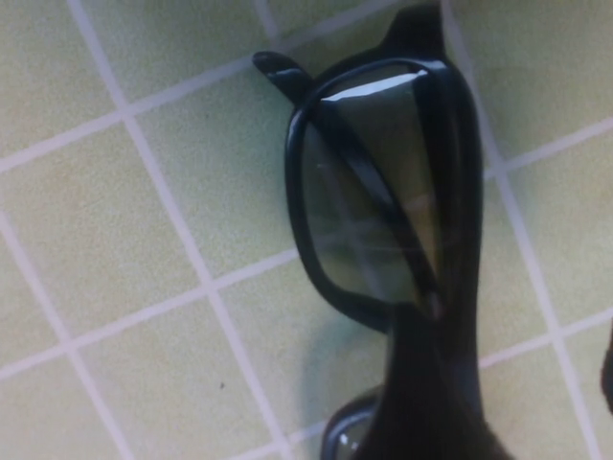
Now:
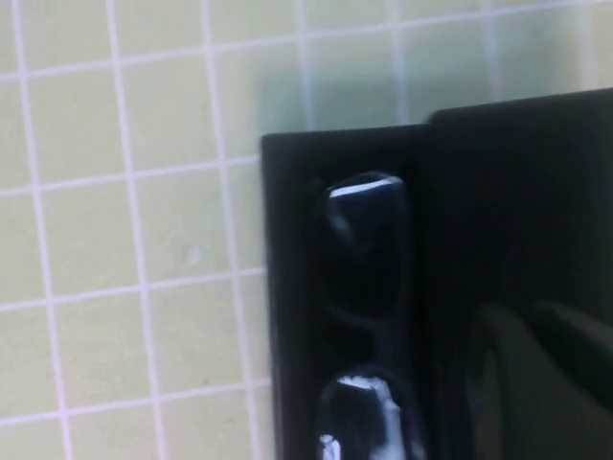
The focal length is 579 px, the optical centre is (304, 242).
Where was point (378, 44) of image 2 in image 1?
out of view
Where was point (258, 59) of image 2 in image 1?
out of view
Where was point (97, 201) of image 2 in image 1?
out of view
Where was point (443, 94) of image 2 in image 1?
out of view
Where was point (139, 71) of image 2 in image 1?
out of view
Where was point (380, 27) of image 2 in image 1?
out of view
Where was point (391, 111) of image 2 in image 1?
out of view
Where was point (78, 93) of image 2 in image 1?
out of view
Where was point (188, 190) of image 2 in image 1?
out of view
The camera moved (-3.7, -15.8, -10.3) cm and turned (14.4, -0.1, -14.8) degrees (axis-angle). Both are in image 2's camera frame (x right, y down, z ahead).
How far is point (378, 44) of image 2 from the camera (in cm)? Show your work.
Same point in image 1: out of view, so can't triangulate
Estimated depth ≈ 27.4 cm
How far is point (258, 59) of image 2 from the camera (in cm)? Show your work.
Same point in image 1: out of view, so can't triangulate
Estimated depth ≈ 27.3 cm
